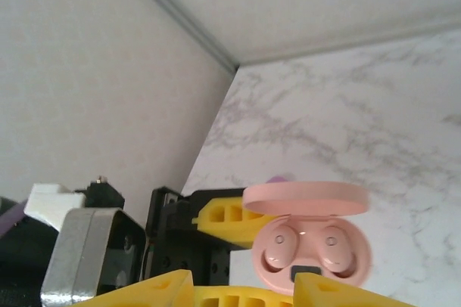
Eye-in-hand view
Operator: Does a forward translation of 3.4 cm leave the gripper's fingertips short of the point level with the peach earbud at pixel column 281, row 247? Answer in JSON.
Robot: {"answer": true}
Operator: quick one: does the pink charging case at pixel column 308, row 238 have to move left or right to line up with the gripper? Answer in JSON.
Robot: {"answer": "left"}
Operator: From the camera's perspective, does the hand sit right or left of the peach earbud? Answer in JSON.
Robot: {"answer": "left"}
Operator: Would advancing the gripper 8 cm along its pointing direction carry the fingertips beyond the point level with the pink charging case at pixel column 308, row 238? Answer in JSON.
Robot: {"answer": true}
